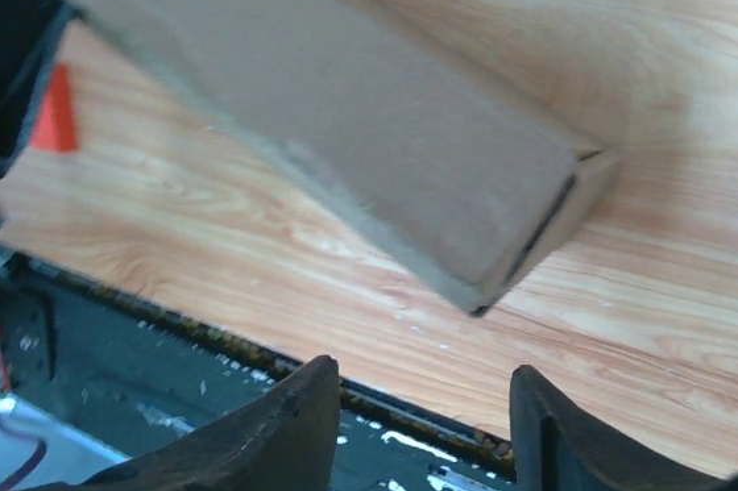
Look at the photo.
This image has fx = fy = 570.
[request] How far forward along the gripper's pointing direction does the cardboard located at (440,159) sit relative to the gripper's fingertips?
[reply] Roughly 4.4cm.
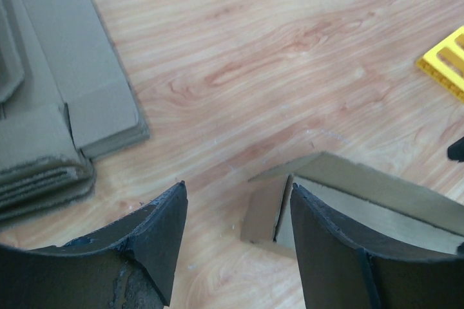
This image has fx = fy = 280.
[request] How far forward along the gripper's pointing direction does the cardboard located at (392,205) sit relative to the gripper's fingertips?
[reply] Roughly 2.0cm.
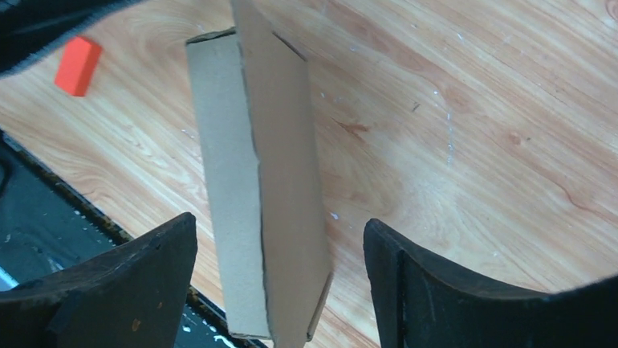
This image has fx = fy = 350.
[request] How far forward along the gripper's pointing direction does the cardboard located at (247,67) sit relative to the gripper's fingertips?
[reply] Roughly 4.6cm.
